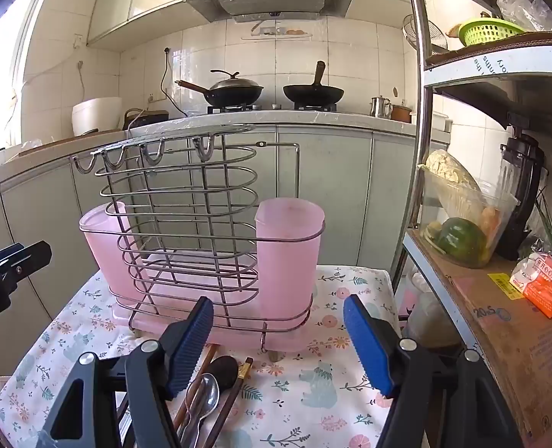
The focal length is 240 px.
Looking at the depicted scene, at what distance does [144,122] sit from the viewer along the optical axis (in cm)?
108.8

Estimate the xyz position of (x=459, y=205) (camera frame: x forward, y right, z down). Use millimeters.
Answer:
(377, 375, -46)

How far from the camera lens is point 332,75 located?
1236 mm

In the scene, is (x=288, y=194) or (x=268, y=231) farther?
(x=288, y=194)

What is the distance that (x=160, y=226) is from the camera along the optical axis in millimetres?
1135

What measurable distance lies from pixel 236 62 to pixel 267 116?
763 mm

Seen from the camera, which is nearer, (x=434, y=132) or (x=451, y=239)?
(x=451, y=239)

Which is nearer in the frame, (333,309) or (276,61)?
(333,309)

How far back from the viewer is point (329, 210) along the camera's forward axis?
3.326 feet

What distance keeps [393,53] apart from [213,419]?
1.811 meters

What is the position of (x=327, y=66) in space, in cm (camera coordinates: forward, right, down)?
(121.5, 31.4, -99.4)

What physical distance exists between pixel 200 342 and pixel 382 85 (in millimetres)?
1630

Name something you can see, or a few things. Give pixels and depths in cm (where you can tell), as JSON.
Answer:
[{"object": "rack", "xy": [190, 224]}, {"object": "dark spoon", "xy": [224, 369], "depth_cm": 21.8}, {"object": "orange packet", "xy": [545, 285]}, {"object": "blender", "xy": [518, 193]}, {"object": "pink cup", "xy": [286, 262], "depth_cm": 19.0}, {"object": "vegetable container", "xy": [461, 224], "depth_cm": 35.1}]

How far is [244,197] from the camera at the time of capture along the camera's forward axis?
1.030 metres

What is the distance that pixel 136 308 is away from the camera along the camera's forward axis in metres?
0.257

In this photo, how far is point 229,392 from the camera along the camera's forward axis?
196mm

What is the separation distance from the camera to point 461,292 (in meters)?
0.279

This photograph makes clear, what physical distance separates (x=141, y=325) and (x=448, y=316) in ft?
1.545
